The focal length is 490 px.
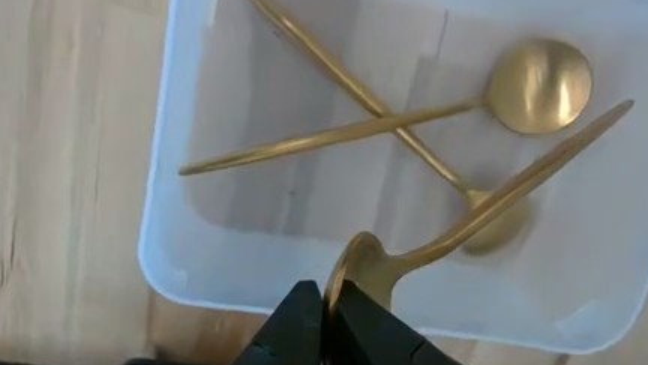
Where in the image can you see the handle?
(546, 158)

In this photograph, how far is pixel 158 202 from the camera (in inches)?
8.57

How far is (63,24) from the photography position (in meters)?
0.195

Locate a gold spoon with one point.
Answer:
(501, 194)

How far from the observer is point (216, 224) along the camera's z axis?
224 mm

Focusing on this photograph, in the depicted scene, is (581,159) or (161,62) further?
(581,159)

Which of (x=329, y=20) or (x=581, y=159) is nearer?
(x=329, y=20)

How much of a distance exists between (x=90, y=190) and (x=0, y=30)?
0.073 meters

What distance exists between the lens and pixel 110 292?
0.732ft

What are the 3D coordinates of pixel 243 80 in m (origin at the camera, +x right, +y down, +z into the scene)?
(-0.035, -0.044, 0.213)

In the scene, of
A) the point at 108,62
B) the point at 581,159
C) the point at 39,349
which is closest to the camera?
the point at 108,62

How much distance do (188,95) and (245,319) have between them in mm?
112

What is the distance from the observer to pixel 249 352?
0.069 m

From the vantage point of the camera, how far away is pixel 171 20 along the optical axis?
7.97 inches

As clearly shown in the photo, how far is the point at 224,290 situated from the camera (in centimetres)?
23.3

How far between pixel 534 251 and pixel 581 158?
2.01 inches

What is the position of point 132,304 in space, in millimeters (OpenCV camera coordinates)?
(-94, 59, 227)

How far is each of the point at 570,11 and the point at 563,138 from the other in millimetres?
57

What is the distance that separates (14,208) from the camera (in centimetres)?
20.6
